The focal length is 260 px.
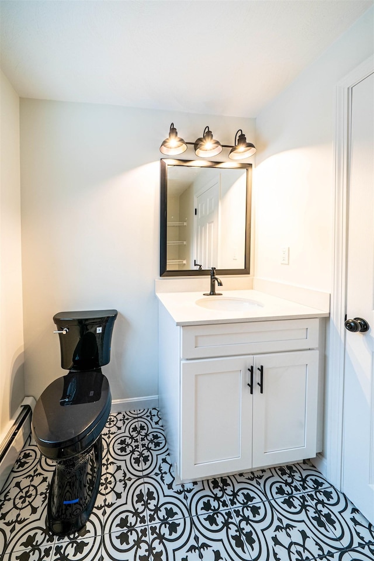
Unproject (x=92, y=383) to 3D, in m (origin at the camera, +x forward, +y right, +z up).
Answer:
(1.47, -0.52, -0.57)

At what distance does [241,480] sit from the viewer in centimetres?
138

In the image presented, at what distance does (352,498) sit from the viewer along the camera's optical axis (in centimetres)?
124

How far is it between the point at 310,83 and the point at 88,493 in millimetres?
2370

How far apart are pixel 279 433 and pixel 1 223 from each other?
1.88m

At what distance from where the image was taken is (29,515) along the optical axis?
3.91ft

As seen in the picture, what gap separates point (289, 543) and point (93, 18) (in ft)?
7.72

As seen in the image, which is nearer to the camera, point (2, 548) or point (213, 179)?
point (2, 548)

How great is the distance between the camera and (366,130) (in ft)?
3.73

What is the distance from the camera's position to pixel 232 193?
201 centimetres

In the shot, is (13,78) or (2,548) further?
(13,78)

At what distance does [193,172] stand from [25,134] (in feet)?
3.69

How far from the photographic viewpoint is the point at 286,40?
1277mm

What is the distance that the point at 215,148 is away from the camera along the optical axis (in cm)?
181

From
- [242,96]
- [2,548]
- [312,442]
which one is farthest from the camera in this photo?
[242,96]

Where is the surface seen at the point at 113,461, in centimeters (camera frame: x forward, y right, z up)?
(150, -41, -102)

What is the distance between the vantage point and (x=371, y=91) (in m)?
1.10

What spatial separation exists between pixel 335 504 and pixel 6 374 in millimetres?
1844

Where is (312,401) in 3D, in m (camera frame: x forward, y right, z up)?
(1.37, 0.65, -0.63)

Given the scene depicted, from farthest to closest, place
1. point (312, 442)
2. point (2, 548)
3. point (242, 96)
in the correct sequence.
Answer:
point (242, 96) > point (312, 442) > point (2, 548)

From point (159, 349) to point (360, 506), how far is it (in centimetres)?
133

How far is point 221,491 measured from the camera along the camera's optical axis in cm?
131

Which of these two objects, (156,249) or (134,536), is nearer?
(134,536)
